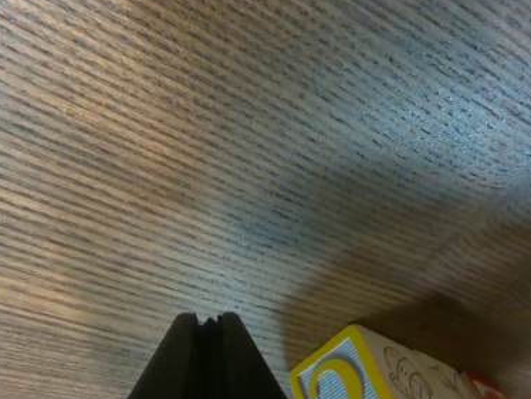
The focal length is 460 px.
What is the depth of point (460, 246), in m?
0.128
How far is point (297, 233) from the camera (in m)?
0.116
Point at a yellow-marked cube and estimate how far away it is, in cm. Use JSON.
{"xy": [361, 385], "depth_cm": 12.1}
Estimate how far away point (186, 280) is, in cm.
11.9
